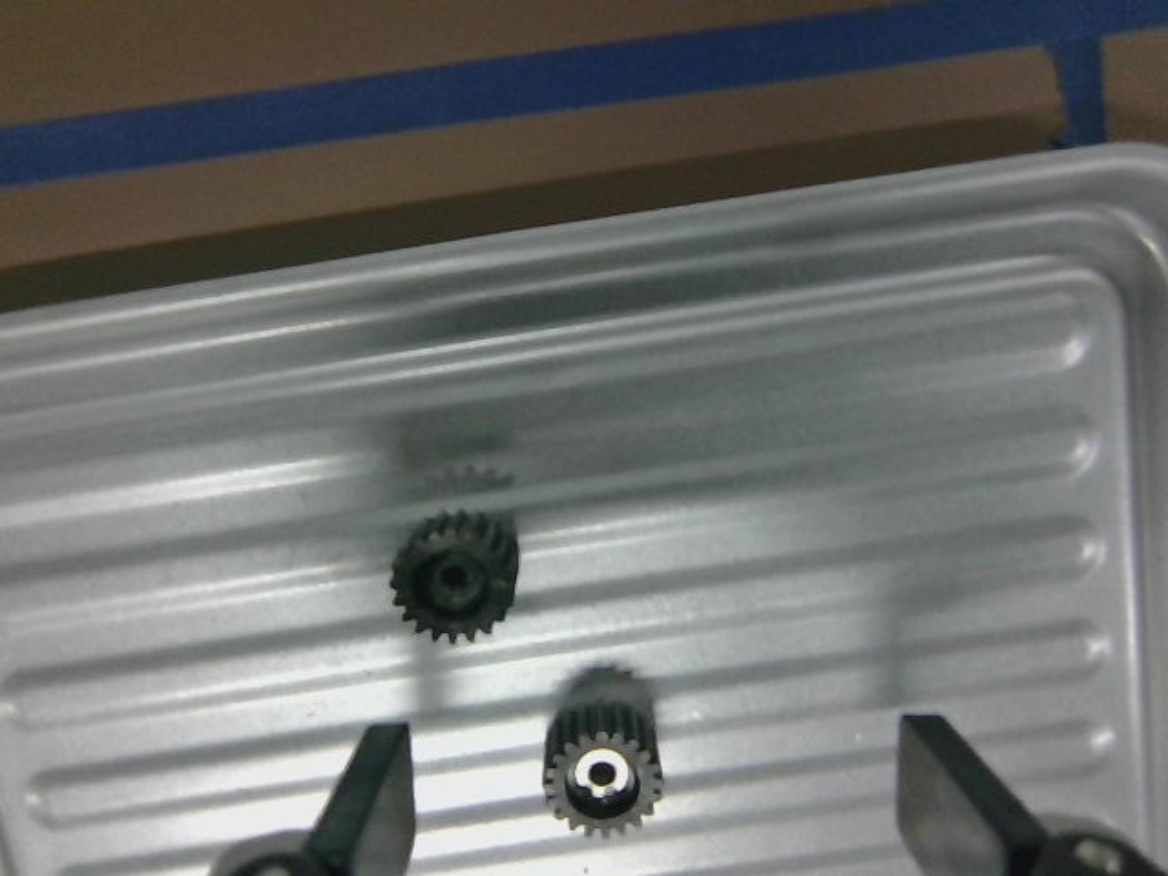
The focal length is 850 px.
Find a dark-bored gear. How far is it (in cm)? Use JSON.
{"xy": [453, 575], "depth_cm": 14.4}
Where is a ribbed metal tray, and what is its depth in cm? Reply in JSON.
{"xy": [822, 365], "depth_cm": 14.9}
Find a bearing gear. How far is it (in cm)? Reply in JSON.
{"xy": [603, 776], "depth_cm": 15.1}
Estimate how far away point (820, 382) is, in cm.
14.9
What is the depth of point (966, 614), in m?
0.156
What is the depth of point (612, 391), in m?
0.149
